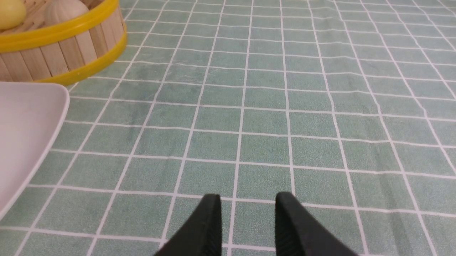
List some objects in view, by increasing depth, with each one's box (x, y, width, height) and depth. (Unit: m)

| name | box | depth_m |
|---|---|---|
| white plate | [0, 82, 69, 138] | 0.320 |
| yellow wooden basket | [0, 0, 127, 85] | 0.360 |

